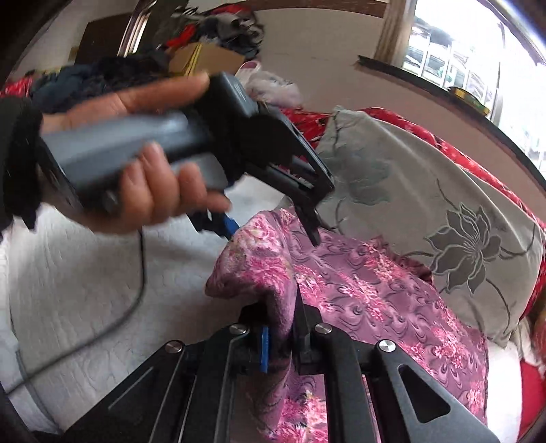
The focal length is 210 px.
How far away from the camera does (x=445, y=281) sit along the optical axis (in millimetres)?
261

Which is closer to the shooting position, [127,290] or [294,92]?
[127,290]

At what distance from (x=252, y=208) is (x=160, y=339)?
265 mm

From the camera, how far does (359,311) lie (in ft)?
0.595

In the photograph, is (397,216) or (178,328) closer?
(178,328)

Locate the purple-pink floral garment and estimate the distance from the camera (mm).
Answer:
[371,293], 217 mm

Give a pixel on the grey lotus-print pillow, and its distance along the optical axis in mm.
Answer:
(427, 204), 281 mm

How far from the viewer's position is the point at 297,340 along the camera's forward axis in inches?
3.02

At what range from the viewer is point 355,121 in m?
0.349

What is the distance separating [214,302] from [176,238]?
101mm

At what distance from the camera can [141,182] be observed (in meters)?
0.075

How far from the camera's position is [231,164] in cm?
12.9

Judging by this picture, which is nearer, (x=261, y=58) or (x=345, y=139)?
(x=345, y=139)

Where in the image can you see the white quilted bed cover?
(78,273)

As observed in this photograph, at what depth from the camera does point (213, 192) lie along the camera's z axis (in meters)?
0.119

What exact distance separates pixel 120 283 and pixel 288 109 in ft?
1.934

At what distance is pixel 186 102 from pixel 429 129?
72.6 cm

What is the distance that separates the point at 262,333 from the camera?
0.078 m

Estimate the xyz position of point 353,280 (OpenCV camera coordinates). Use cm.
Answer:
(9.0, 5.6, 22.8)

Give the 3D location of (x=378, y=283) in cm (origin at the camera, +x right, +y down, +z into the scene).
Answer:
(12.7, 6.4, 23.4)
